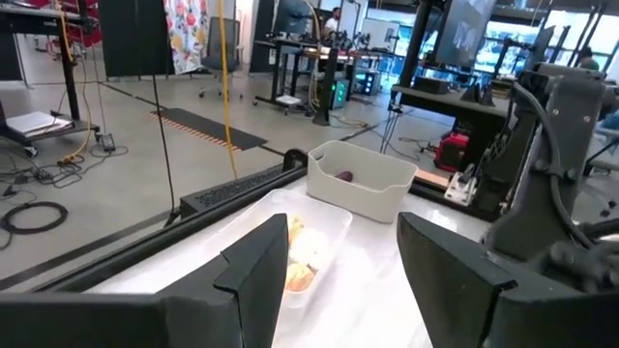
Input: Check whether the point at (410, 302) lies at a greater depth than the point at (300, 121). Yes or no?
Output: No
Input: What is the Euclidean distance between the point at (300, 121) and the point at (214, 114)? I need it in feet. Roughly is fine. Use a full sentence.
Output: The direct distance between the point at (300, 121) and the point at (214, 114) works out to 4 feet.
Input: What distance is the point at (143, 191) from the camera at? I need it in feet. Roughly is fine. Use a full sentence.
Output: The distance from the camera to the point at (143, 191) is 7 feet.
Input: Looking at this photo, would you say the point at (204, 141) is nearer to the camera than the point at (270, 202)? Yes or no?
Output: No
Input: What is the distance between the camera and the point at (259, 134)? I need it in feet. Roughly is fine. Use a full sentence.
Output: The camera sees the point at (259, 134) at a depth of 11 feet.
